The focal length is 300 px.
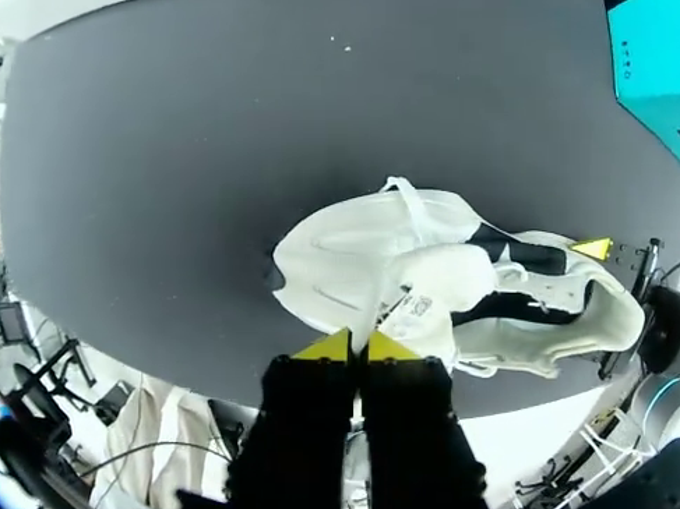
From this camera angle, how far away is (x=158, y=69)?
0.577 ft

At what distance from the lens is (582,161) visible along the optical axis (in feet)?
0.675

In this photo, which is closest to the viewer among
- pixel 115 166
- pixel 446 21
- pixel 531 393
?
pixel 446 21

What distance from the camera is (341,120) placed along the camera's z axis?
0.645ft

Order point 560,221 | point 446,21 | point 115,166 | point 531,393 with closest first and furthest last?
1. point 446,21
2. point 115,166
3. point 560,221
4. point 531,393

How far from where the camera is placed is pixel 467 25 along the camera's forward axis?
17.0 cm

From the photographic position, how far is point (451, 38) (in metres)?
0.175

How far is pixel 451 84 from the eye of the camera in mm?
188

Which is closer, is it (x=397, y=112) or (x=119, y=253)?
(x=397, y=112)

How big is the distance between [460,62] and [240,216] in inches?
8.40

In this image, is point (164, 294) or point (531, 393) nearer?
point (164, 294)

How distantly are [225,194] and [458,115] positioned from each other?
19.1cm

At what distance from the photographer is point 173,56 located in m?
0.174

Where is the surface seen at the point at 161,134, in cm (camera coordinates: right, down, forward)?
(-14.9, -9.4, 19.4)

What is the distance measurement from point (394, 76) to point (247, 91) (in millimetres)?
111

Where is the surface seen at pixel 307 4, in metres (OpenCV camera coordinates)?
(-0.028, -0.191, 0.166)

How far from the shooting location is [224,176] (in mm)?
207

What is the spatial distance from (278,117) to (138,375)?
5.264 feet

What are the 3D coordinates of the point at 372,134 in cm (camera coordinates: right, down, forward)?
(2.3, -8.7, 20.0)

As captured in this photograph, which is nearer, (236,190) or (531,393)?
(236,190)

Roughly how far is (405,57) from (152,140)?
0.704ft

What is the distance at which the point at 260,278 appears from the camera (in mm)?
233

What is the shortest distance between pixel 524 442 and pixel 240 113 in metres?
2.186
